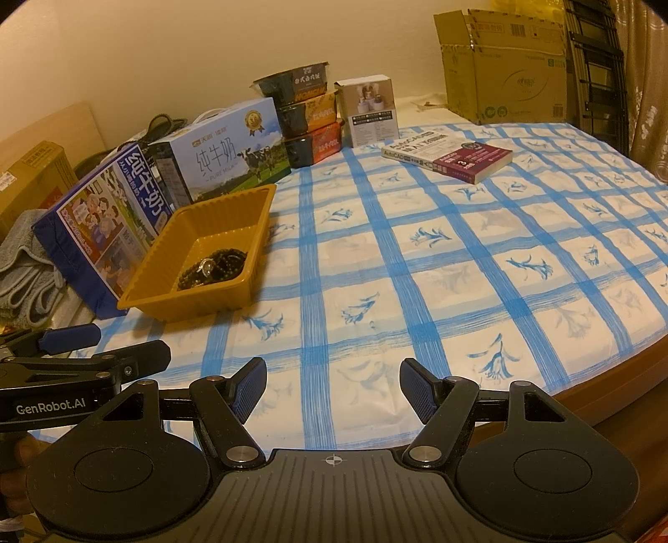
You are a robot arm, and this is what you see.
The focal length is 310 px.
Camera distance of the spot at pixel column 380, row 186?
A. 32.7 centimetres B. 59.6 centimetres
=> B.
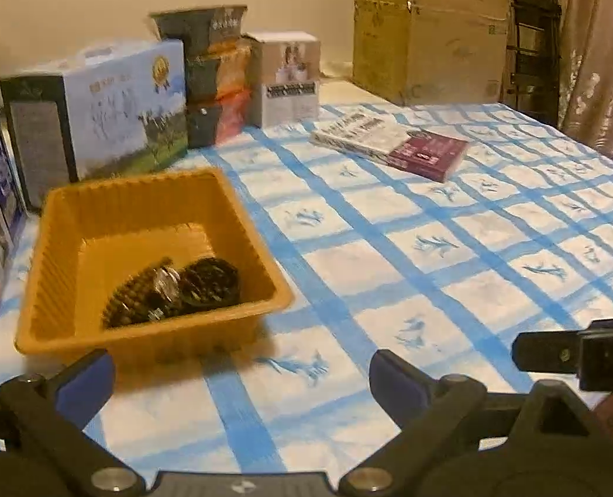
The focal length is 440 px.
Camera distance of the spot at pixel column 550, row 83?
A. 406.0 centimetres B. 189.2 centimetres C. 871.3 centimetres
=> B.
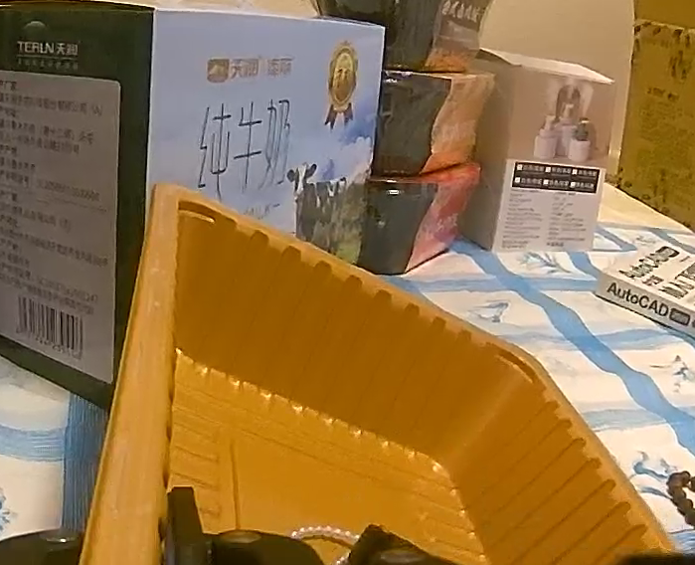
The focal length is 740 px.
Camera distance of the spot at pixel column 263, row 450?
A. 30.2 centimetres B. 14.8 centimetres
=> A.
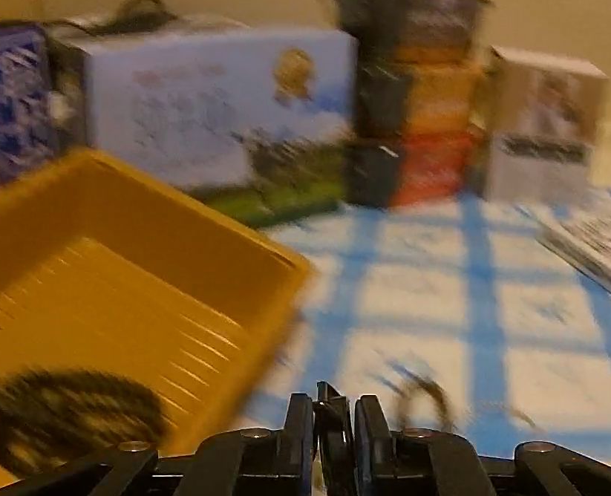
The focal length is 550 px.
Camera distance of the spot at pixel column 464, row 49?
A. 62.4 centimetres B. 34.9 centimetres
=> A.
